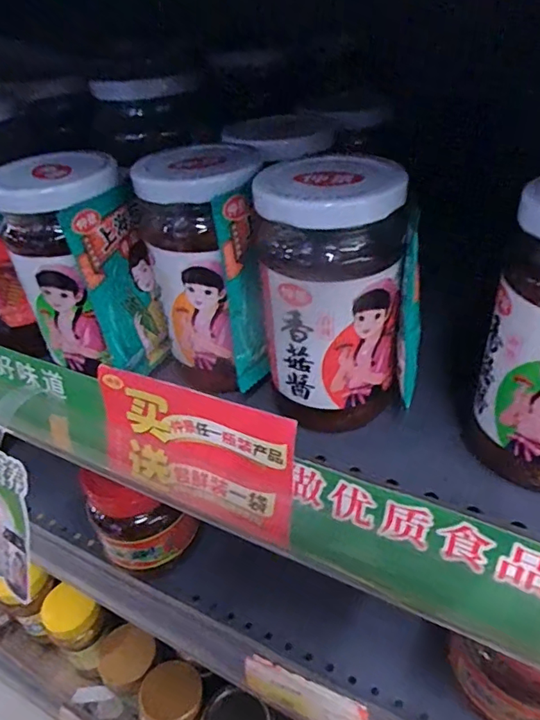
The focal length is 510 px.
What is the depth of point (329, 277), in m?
0.200
